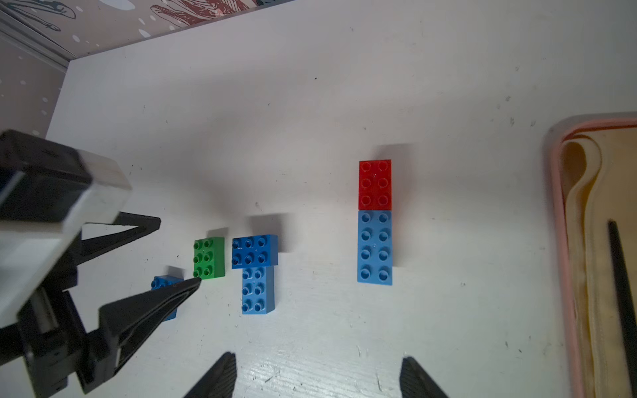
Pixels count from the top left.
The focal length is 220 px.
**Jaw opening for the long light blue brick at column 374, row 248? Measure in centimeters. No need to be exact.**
Something like 3 cm.

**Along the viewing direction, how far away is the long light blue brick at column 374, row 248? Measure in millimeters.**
208 mm, roughly.

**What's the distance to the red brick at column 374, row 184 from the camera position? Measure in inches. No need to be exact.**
I'd estimate 9 in.

